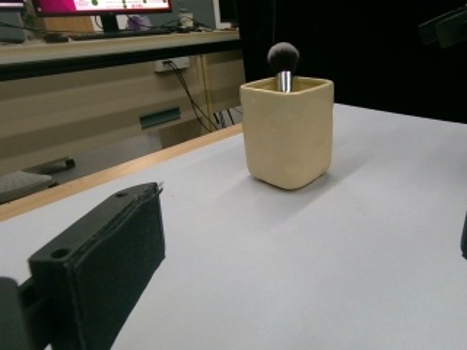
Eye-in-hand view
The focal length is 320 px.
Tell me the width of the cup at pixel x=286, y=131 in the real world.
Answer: ~9.8 cm
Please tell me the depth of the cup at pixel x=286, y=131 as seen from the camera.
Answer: ~31.9 cm
